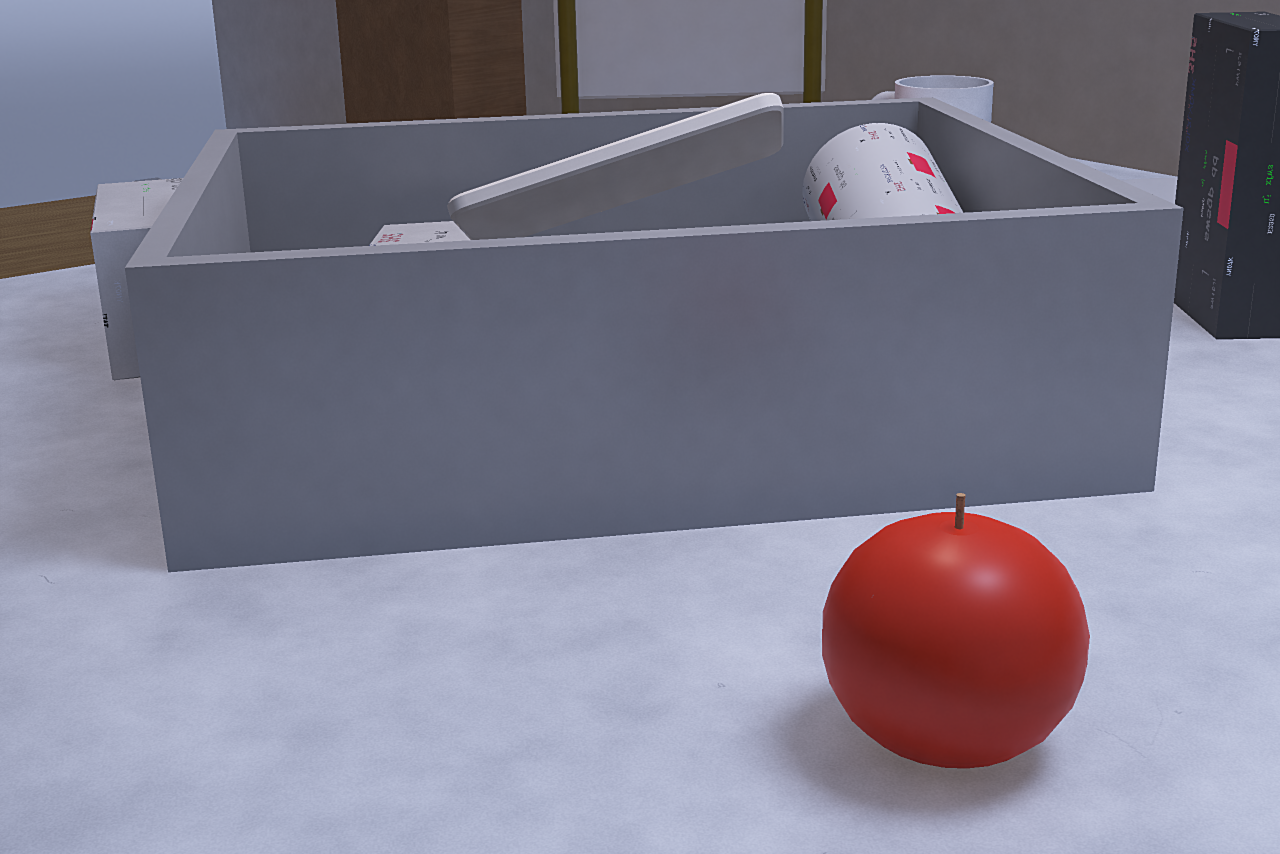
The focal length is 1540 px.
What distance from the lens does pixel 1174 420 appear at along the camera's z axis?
0.72m

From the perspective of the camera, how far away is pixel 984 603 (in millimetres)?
418

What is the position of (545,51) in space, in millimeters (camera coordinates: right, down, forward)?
(-262, -1042, 4268)

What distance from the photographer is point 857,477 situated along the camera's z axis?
0.62 metres

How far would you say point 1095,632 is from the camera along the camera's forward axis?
529mm

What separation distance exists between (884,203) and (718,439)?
0.653 feet

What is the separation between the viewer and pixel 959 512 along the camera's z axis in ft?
1.44

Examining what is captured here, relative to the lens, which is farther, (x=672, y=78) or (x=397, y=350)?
(x=672, y=78)

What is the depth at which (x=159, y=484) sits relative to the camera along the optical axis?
0.58 metres

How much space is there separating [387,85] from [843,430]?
9.799ft

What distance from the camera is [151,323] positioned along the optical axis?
21.86 inches

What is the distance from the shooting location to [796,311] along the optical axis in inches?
23.26

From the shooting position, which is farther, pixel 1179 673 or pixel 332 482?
pixel 332 482

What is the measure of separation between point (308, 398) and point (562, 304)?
101mm

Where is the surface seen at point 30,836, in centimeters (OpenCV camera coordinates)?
(-17.1, 11.5, 43.1)

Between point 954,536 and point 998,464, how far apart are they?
200 mm

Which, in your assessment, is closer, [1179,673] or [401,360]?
[1179,673]

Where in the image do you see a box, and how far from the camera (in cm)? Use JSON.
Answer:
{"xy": [1231, 177], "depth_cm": 80.7}
